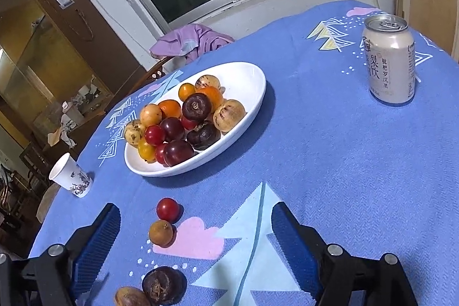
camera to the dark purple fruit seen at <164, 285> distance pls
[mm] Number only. 172
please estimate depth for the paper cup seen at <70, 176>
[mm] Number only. 396
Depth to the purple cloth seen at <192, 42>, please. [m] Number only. 1.034
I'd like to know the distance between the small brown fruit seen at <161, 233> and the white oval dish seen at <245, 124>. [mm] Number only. 154
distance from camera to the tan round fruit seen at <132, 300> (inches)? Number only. 6.5
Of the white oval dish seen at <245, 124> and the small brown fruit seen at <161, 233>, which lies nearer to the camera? small brown fruit
